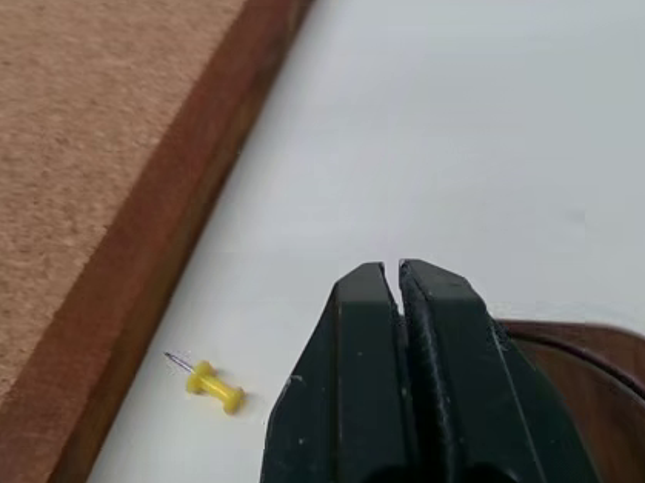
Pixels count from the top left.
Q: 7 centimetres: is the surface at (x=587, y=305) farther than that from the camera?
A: Yes
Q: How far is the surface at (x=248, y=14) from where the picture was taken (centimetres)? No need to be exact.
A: 22
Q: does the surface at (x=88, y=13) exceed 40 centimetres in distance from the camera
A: No
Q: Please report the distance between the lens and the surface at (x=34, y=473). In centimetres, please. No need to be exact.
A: 12
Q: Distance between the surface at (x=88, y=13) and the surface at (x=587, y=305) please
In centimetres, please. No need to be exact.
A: 20
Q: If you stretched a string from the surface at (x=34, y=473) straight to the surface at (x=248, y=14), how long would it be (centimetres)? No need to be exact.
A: 16
